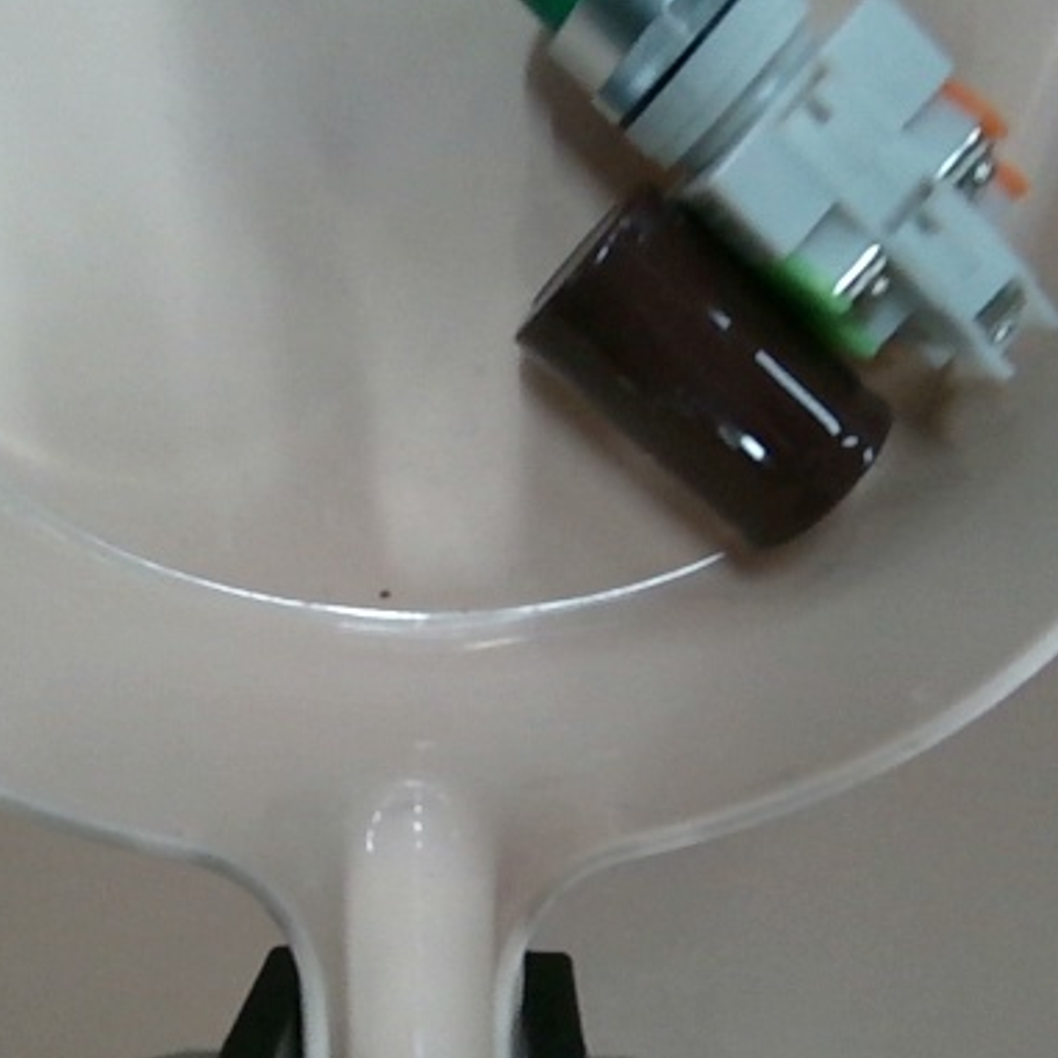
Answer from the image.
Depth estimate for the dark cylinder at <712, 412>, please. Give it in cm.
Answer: 17.3 cm
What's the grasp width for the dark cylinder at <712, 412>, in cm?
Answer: 3.1 cm
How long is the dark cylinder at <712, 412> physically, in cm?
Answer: 5.9 cm
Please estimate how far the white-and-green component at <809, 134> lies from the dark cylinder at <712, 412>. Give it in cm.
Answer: 4.3 cm
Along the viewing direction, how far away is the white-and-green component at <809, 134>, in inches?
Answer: 6.4 in
